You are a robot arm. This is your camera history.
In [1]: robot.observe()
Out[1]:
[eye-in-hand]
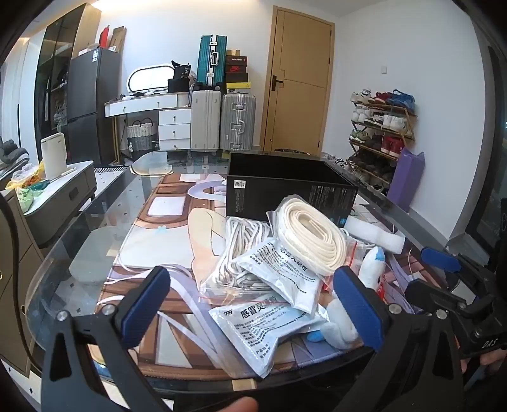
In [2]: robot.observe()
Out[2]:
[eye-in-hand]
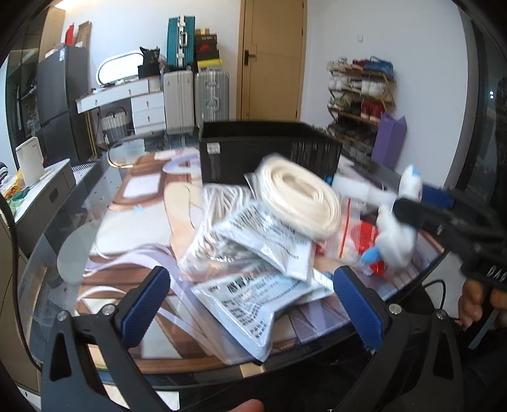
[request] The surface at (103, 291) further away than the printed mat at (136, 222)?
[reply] No.
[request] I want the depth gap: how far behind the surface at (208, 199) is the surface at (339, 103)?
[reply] 1.333 m.
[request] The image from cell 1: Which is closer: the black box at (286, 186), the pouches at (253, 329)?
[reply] The pouches.
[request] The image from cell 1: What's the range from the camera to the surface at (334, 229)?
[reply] 0.181 m.
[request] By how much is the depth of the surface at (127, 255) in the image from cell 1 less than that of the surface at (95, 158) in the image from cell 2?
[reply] 1.449 m.
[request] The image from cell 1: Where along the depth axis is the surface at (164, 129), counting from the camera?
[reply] 1.745 m.
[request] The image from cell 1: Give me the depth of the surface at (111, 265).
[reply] 0.166 m.
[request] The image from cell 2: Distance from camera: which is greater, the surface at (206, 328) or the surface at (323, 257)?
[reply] The surface at (323, 257).
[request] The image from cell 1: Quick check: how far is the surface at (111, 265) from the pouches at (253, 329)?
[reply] 0.162 m.
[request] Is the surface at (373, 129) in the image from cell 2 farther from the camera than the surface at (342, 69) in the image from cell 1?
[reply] No.
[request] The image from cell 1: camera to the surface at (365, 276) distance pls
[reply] 0.134 m.
